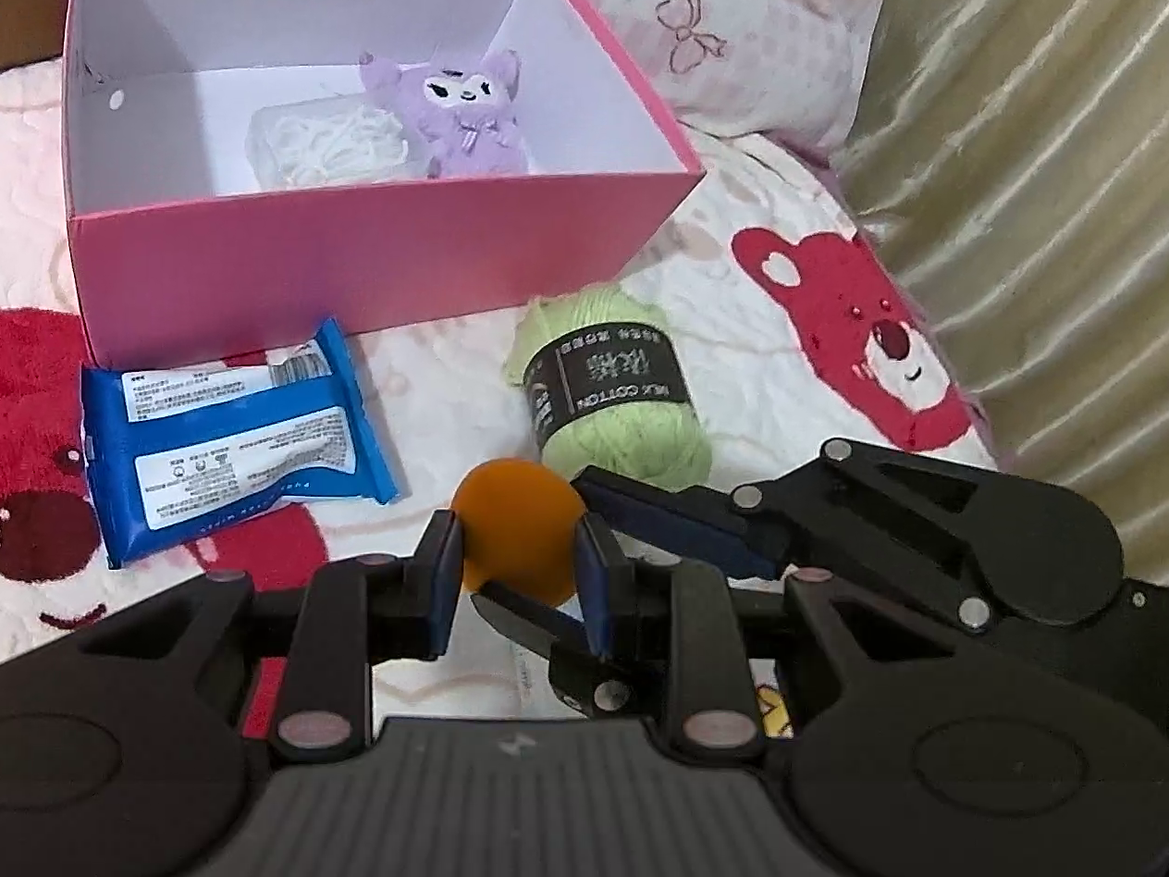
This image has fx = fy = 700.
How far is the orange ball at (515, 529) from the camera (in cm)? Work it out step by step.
Actual size ≈ 3.0 cm
Endpoints: (508, 585), (524, 460)
Size in pixels = √((524 − 508)² + (585 − 460)²) = 126 px
Distance from the camera = focal length × actual size ÷ size in pixels = 700 × 3.0 ÷ 126 = 16.7 cm
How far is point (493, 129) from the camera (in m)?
0.361
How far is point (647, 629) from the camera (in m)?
0.101
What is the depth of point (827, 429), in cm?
38.8
